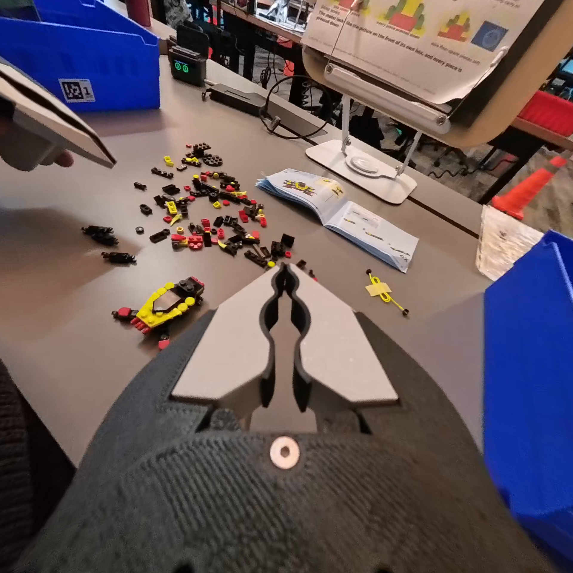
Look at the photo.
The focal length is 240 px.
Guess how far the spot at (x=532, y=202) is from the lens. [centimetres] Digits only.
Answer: 288.6
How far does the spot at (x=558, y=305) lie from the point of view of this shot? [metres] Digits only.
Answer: 0.208
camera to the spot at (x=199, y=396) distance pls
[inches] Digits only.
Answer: 2.5
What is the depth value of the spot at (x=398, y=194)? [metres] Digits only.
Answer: 0.482
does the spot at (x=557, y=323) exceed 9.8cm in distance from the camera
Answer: Yep.
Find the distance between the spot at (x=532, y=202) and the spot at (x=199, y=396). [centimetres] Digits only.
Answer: 423.0
